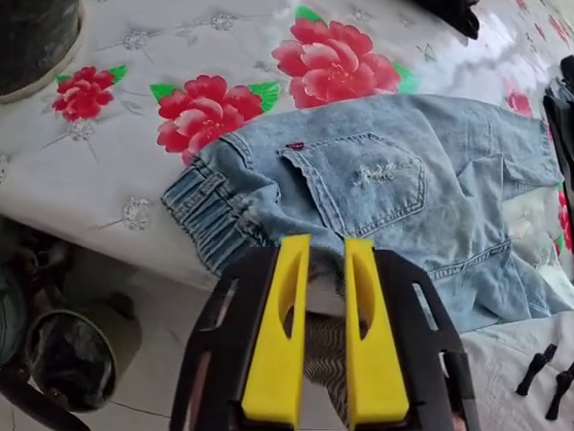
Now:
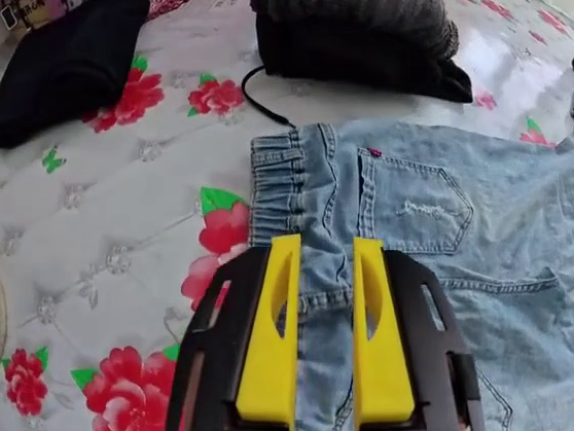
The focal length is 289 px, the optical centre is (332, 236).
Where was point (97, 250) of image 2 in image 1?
[202, 11]
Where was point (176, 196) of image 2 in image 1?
[275, 1]
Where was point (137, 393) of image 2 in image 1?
[215, 109]
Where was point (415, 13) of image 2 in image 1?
out of view
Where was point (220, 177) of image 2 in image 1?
[310, 2]
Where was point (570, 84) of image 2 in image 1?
[552, 74]
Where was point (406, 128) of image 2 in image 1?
[431, 30]
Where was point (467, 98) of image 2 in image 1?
[474, 35]
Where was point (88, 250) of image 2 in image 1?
[194, 10]
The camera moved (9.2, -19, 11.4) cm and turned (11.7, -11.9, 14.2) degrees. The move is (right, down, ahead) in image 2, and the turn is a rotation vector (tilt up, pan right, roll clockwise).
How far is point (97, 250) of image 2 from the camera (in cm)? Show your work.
In image 1: (202, 11)
Lens distortion: too large to triangulate
Estimated depth ≈ 24.3 cm
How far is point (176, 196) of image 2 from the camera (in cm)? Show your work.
In image 1: (275, 1)
Lens distortion: too large to triangulate
Estimated depth ≈ 27.9 cm
